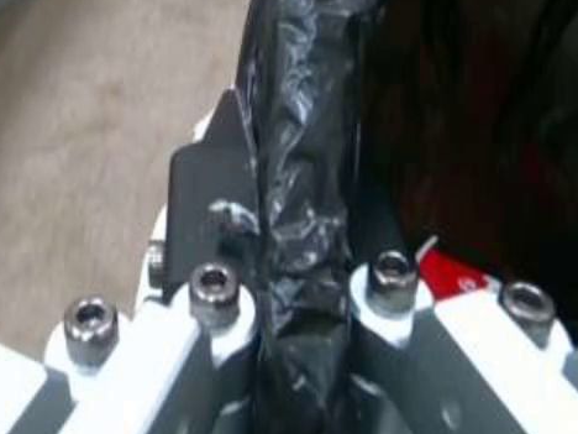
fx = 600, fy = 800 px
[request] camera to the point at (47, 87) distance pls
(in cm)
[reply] 64.1 cm
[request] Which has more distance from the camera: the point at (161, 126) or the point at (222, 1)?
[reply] the point at (222, 1)
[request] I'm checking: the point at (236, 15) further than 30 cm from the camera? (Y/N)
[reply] Y
